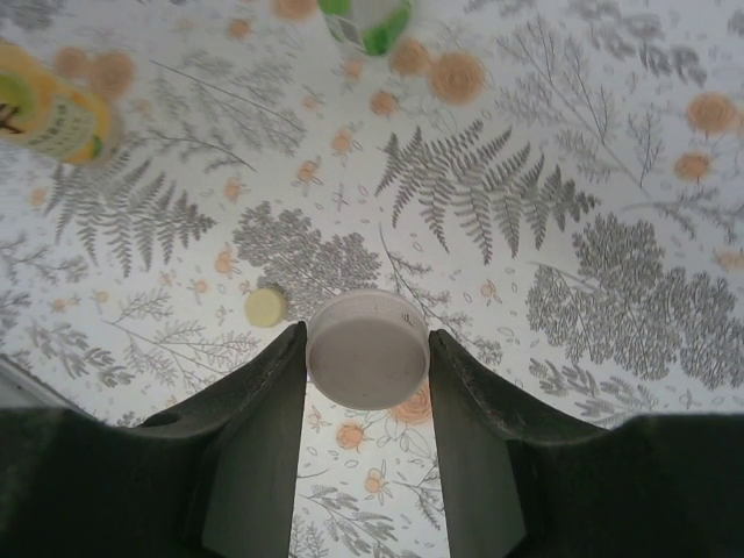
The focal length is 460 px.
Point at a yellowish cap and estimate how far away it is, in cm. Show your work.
Pixel: (264, 302)
Edge pixels: (244, 308), (286, 308)
Size in pixels = 286 - 244 = 42 px
Real size ≈ 3.2 cm
Depth = focal length · real size / size in pixels = 460 · 3.2 / 42 = 35.0 cm
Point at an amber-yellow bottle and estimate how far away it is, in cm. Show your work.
Pixel: (52, 116)
Edge pixels: (25, 147), (67, 81)
Size in pixels = √((67 - 25)² + (147 - 81)²) = 78 px
Real size ≈ 5.5 cm
Depth = focal length · real size / size in pixels = 460 · 5.5 / 78 = 32.4 cm
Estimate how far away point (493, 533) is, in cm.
7.2
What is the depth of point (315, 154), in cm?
35.3
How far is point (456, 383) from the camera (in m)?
0.101
